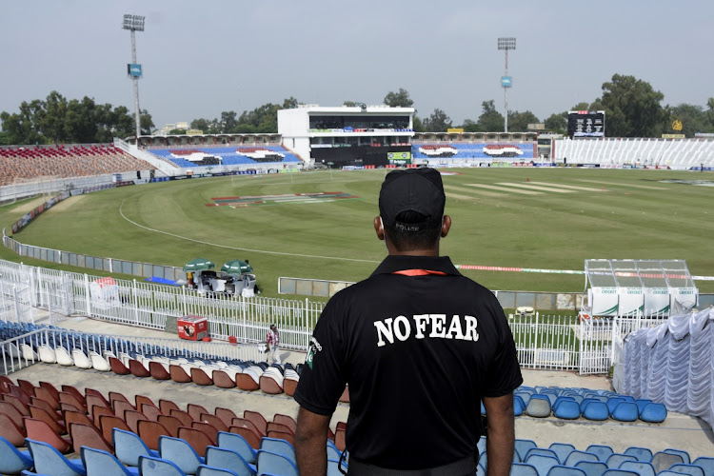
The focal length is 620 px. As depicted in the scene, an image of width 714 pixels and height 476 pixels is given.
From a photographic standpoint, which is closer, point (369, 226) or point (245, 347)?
point (245, 347)

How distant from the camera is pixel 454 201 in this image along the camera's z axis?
5719 centimetres

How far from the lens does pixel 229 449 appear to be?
6594 millimetres

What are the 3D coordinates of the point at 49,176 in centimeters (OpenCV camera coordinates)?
(-3744, -749, 7506)

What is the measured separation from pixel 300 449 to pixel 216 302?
19198mm

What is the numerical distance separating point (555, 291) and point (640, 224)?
65.2ft

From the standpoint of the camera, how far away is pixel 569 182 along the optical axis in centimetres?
7462

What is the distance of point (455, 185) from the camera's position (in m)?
73.3

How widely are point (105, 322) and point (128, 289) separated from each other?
1.64 metres

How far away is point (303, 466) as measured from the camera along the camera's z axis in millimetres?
2914

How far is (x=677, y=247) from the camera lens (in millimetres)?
34750

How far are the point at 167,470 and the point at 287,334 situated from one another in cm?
1440

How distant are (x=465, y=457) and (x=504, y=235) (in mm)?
37432

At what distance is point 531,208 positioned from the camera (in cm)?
5194

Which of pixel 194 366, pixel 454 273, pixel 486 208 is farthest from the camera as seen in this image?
pixel 486 208

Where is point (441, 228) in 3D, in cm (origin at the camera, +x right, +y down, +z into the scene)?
(43, -5, 312)

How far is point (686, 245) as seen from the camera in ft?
116

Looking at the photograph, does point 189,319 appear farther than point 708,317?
Yes

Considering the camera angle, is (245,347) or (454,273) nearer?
(454,273)

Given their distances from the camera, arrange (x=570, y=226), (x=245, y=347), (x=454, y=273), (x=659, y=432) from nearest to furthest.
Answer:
1. (x=454, y=273)
2. (x=659, y=432)
3. (x=245, y=347)
4. (x=570, y=226)

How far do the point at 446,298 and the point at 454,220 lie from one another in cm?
4284

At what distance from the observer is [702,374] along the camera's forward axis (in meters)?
11.8

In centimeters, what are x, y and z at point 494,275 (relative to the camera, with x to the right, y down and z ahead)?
(646, 177, 2892)
